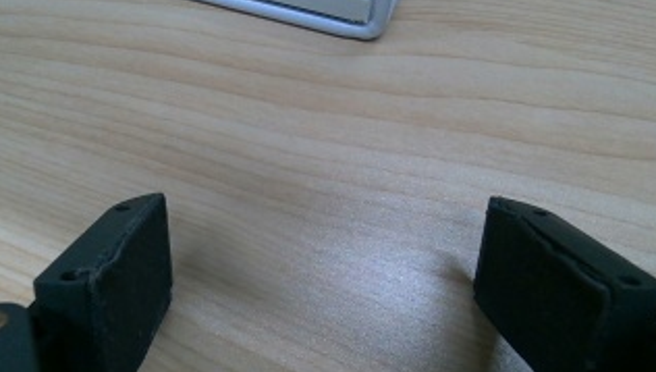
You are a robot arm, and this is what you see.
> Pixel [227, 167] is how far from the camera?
11.9 cm
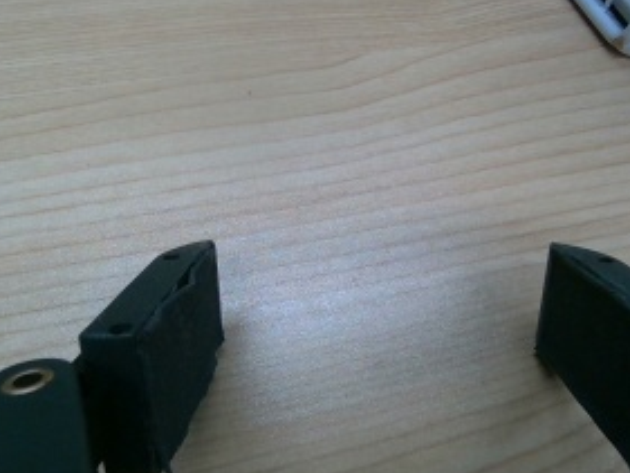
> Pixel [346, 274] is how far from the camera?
11.2 cm
